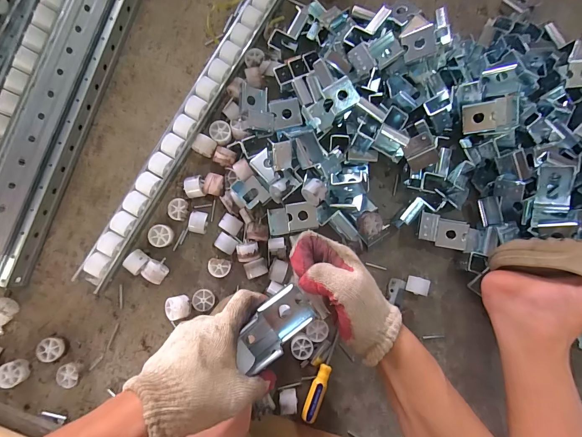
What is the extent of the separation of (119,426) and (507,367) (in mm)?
481

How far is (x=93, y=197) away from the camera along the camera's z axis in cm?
53.3

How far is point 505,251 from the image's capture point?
0.48m

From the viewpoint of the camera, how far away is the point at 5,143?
46.1 centimetres

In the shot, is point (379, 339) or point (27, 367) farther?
point (27, 367)

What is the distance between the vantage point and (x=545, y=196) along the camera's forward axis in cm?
52.8

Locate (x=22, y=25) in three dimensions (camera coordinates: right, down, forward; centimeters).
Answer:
(-41.4, -29.7, 49.8)

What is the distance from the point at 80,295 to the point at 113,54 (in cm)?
40.1

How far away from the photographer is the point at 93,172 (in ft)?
1.76

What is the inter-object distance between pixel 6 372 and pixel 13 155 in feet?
1.05

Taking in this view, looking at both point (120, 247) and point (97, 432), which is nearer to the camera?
point (97, 432)

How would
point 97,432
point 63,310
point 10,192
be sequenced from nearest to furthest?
point 97,432, point 10,192, point 63,310

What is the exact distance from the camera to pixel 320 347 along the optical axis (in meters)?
0.53

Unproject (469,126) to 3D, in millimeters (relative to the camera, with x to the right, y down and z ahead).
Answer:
(290, -149, 526)

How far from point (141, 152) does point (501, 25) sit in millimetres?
654

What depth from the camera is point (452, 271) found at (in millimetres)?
560

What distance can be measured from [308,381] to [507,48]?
0.63 m

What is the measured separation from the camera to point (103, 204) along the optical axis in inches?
21.00

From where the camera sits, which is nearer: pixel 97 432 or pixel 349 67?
pixel 97 432

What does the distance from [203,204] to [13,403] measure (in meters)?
0.42

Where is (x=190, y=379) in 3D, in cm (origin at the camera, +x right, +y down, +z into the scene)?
(-8.4, 13.5, 27.1)

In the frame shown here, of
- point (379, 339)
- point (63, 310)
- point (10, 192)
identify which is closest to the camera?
point (379, 339)

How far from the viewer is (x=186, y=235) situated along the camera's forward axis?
0.54 meters
